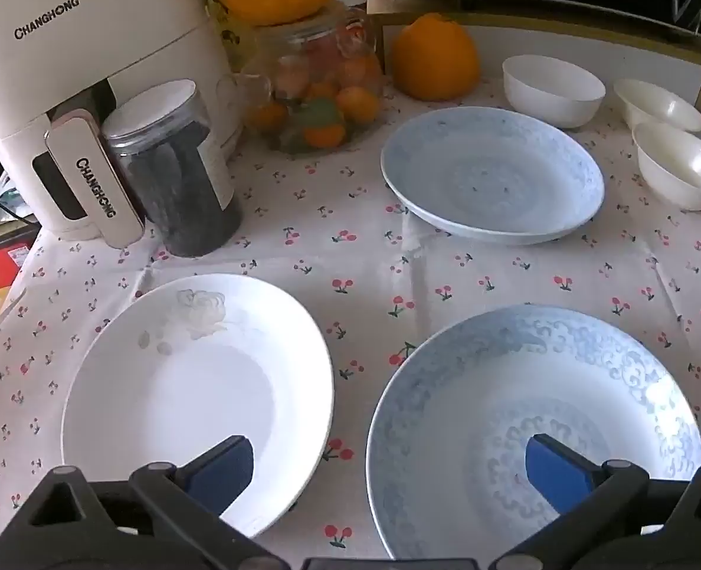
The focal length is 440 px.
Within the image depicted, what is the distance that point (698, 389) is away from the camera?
0.682 ft

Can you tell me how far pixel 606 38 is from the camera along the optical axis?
42.4cm

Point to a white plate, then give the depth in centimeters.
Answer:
[197, 402], 24.2 centimeters

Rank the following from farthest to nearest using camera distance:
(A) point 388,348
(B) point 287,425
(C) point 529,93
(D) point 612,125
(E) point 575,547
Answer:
(D) point 612,125 > (C) point 529,93 > (A) point 388,348 > (B) point 287,425 > (E) point 575,547

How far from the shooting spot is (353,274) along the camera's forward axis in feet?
0.96

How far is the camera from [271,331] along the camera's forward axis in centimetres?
25.3

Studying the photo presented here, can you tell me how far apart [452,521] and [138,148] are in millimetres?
278

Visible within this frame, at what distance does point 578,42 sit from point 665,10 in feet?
0.42

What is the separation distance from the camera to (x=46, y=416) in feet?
0.83

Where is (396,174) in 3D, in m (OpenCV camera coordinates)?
(0.034, -0.085, 0.330)

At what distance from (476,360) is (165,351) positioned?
0.633 feet

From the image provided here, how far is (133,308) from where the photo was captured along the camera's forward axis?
0.27 metres

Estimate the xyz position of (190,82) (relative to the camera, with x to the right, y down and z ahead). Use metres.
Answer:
(-0.111, -0.141, 0.267)

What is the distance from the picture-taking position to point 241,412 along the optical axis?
0.769 feet

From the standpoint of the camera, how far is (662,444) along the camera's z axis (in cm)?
18.0

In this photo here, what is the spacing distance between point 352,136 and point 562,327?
0.26 m

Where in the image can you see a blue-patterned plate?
[534,426]

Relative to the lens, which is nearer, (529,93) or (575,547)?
(575,547)

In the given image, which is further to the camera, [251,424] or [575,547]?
[251,424]
